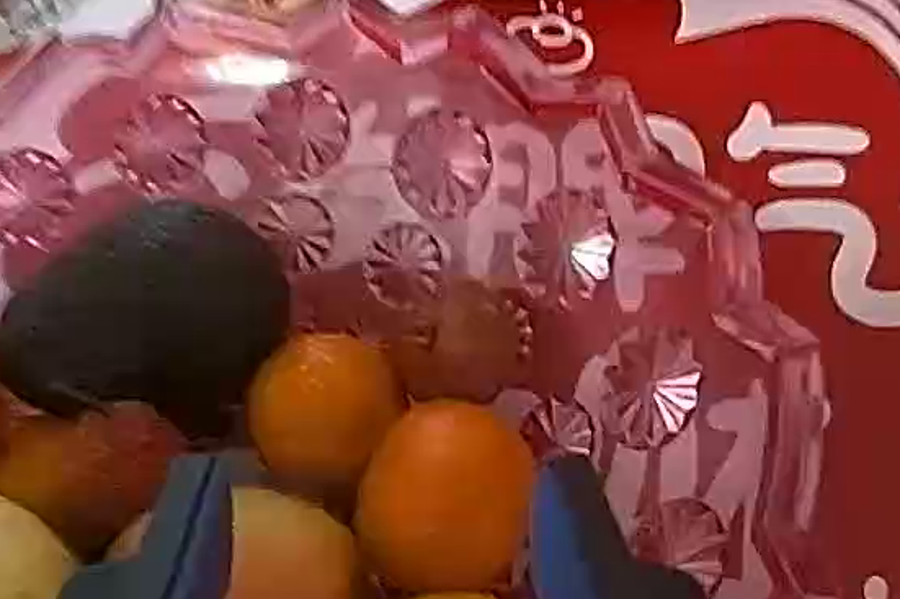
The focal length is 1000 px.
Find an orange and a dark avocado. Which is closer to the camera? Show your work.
Orange: at (443, 495), depth ≈ 20.5 cm
Dark avocado: at (172, 304), depth ≈ 23.5 cm
Compare the depths: 20.5 < 23.5
Answer: orange
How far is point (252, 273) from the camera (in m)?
0.242
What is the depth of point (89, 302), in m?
0.236
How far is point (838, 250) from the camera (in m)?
0.278
